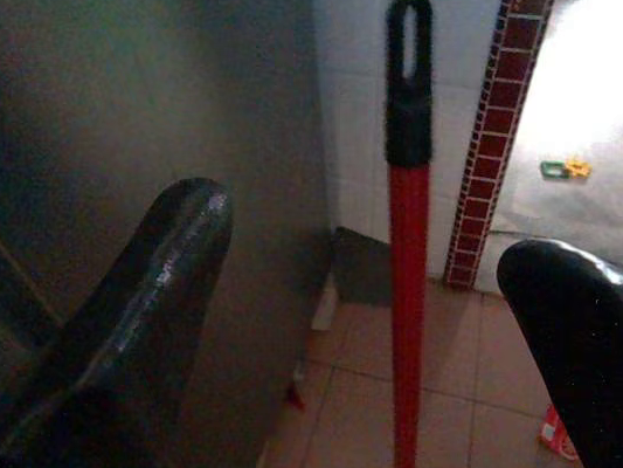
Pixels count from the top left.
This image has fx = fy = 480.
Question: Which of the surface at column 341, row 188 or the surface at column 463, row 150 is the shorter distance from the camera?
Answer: The surface at column 463, row 150, it seems.

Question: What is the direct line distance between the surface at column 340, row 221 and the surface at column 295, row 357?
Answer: That's roughly 13.4 inches.

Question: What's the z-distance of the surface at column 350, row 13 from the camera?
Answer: 30.9 inches, roughly.

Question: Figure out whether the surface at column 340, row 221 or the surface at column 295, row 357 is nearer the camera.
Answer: the surface at column 295, row 357

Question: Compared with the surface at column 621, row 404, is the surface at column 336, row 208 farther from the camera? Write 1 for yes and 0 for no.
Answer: 1

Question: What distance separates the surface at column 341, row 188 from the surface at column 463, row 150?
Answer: Estimated: 10.8 inches.

